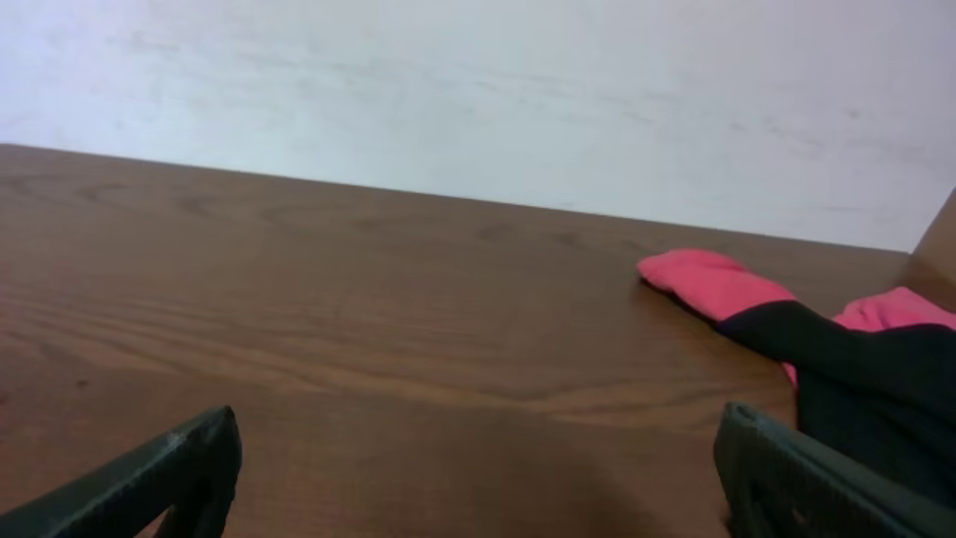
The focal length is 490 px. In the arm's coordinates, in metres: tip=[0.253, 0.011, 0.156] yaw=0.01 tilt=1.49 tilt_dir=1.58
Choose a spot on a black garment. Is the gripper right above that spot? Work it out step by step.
Black garment: at (877, 375)
Spot straight below the gripper: below the picture
Offset right in the picture: about 0.303 m
Offset up in the picture: about 0.202 m
Picture right, in the arm's axes = (cos(yaw), sin(yaw)) = (cos(0.01), sin(0.01)) = (1.000, 0.010)
Picture up, in the arm's axes = (-sin(yaw), cos(yaw)) = (-0.010, 1.000)
Move = offset right * picture right + offset up * picture up = 0.303 * (1.000, 0.010) + 0.202 * (-0.010, 1.000) = (0.301, 0.205) m
Goal = tip + move = (0.253, 0.011) + (0.301, 0.205) = (0.554, 0.216) m
Length of the move = sqrt(0.301^2 + 0.205^2) = 0.364 m
Lined up (within 0.02 m)? 0.364 >= 0.02, so no
